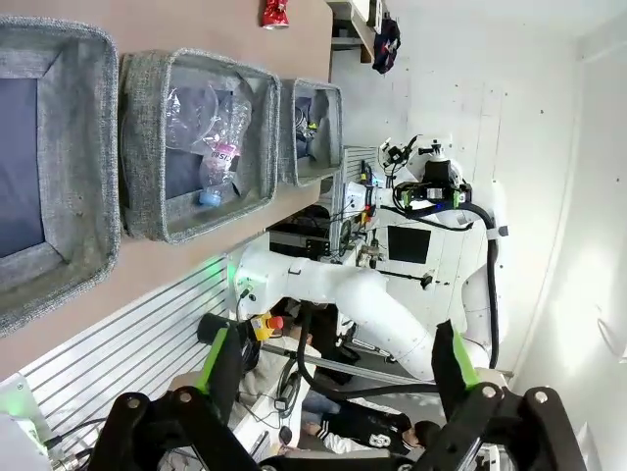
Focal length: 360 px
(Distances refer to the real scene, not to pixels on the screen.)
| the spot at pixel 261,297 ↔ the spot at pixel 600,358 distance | 248.4 centimeters |
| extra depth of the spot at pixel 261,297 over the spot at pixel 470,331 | 15.1 centimeters |
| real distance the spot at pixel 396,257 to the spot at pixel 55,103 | 311.7 centimeters |
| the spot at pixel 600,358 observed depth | 188.0 centimeters |
